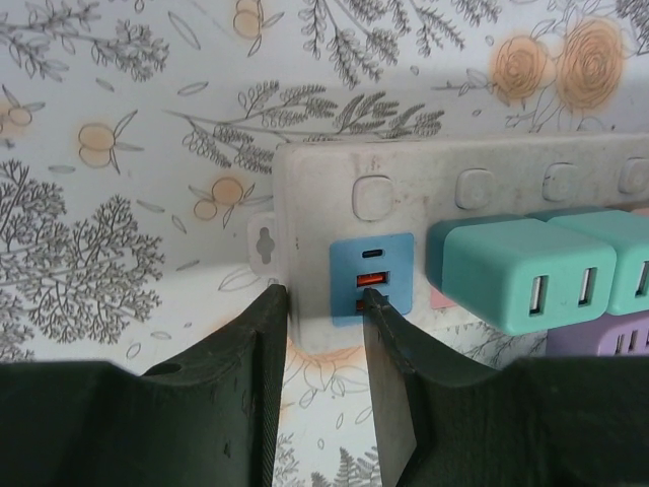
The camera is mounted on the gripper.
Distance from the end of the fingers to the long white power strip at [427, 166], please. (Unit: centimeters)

6.0 centimeters

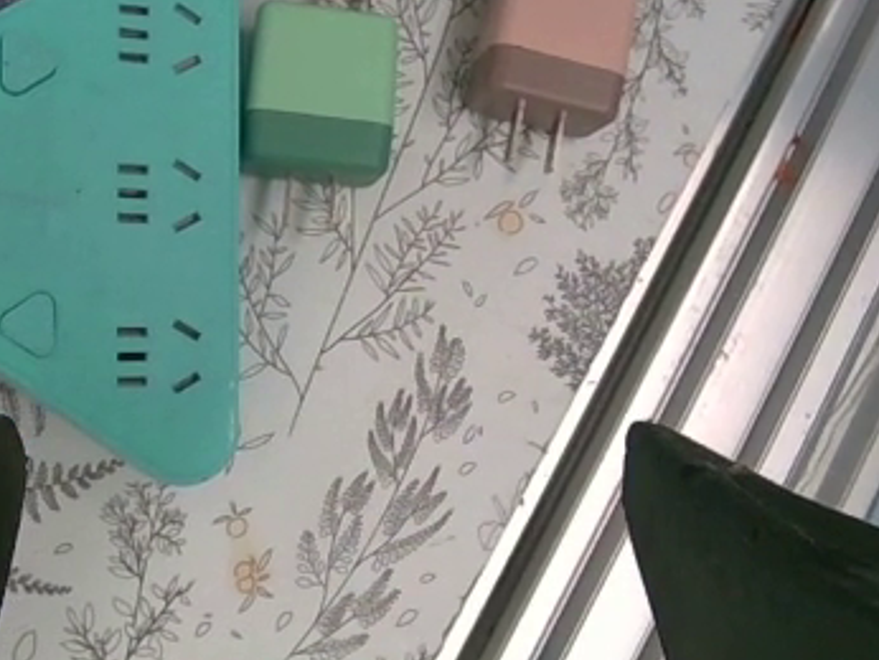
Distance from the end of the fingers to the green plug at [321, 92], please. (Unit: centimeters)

14.6 centimeters

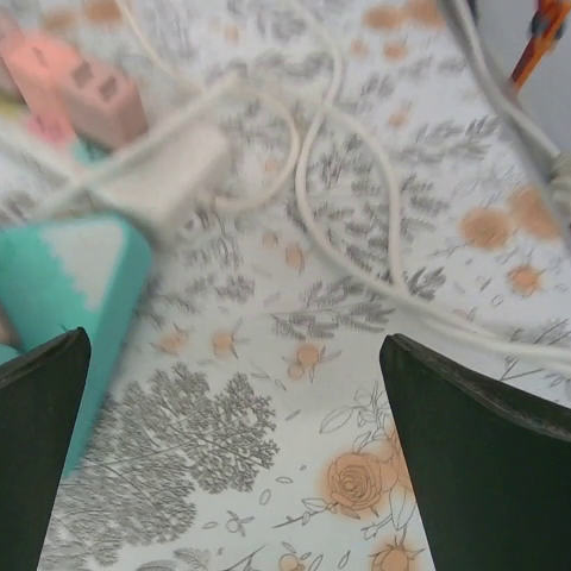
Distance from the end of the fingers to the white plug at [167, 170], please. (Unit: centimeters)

15.5 centimeters

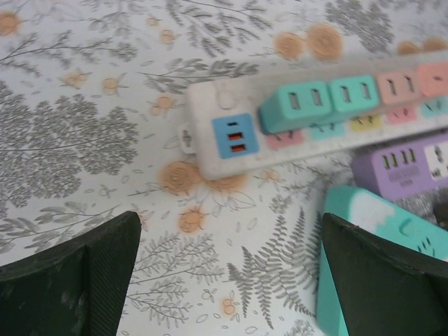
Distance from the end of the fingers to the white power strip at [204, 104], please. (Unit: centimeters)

12.2 centimeters

